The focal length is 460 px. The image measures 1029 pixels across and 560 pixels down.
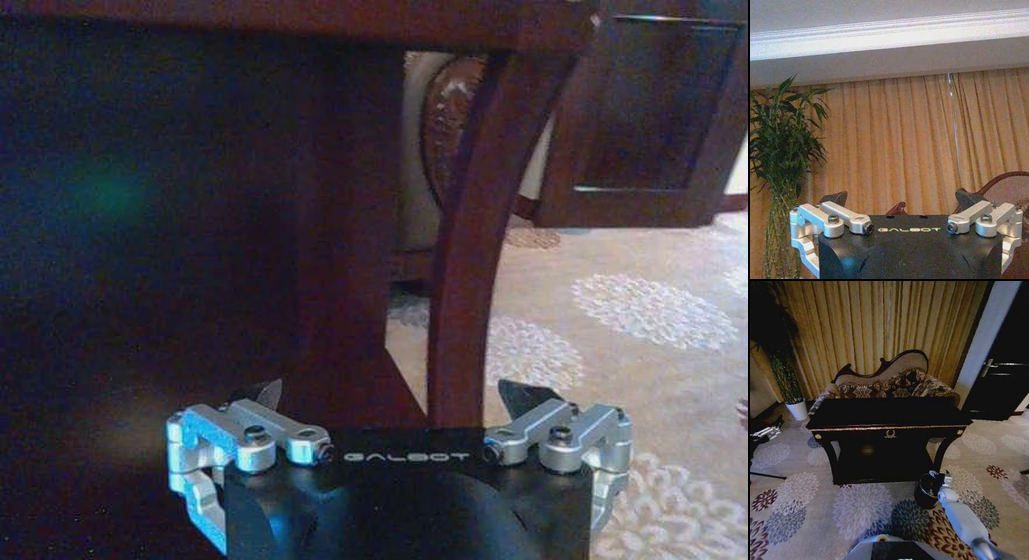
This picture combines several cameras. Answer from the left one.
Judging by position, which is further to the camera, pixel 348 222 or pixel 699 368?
pixel 699 368

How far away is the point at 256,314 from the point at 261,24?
554 millimetres

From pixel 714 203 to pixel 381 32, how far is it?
2295mm

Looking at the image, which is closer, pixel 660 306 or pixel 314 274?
pixel 314 274

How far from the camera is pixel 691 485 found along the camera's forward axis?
0.81 metres

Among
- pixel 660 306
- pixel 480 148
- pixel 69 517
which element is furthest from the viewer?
pixel 660 306

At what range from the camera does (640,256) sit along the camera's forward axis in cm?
171.2

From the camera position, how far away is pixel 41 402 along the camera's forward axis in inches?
27.08

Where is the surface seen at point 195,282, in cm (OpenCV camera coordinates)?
(-27.0, -0.1, 71.0)

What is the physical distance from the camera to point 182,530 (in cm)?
62.3

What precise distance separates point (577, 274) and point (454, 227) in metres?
1.23

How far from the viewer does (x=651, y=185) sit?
1920 millimetres

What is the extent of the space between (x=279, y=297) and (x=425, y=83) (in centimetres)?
59.9

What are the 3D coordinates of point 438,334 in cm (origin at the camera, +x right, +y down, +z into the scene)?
(8.1, 5.9, 53.1)

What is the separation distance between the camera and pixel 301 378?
2.912 ft

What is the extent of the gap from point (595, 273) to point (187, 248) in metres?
1.36

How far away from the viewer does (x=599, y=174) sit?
186.8cm

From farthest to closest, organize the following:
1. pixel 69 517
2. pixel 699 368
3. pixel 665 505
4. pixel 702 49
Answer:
pixel 702 49, pixel 699 368, pixel 665 505, pixel 69 517

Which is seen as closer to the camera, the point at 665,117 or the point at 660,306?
the point at 660,306

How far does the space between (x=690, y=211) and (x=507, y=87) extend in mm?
2086

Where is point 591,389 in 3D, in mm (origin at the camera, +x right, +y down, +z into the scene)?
(504, 239, 1030)

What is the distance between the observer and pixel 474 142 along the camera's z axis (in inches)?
16.38

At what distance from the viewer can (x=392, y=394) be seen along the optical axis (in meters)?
0.87
